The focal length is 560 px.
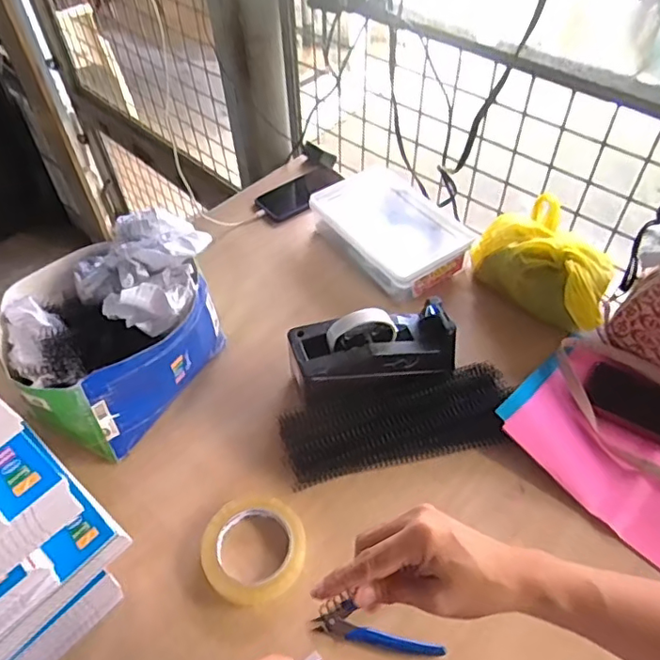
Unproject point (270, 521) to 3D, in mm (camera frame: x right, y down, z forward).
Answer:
(-65, 209, 610)

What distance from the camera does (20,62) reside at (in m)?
1.774

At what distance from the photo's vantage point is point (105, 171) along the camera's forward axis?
2.062 m

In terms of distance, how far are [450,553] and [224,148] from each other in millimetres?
1088

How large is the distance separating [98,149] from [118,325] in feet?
5.206

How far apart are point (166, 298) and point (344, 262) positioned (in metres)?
0.340

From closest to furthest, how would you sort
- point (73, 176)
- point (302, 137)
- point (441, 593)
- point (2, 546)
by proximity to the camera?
point (441, 593)
point (2, 546)
point (302, 137)
point (73, 176)

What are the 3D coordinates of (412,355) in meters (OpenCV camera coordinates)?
(0.101, 0.032, 0.683)

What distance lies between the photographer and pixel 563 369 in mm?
724

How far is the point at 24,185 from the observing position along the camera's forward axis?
240.0 cm

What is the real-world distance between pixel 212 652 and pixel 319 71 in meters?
0.886

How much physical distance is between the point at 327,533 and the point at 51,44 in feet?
5.970

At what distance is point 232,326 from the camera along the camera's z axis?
80.5 centimetres

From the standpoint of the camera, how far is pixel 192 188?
1.494m

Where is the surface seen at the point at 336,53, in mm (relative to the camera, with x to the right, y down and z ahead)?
(10, -456, 921)

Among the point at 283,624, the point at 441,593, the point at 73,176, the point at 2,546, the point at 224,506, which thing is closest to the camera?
the point at 441,593

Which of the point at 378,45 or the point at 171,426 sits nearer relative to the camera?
the point at 171,426

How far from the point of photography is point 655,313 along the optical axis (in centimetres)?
68.7

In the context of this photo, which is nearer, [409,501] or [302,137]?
[409,501]

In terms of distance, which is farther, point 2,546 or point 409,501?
point 409,501

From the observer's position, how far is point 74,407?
0.584 metres

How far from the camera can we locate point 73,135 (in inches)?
79.05

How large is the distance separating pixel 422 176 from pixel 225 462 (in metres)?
0.579
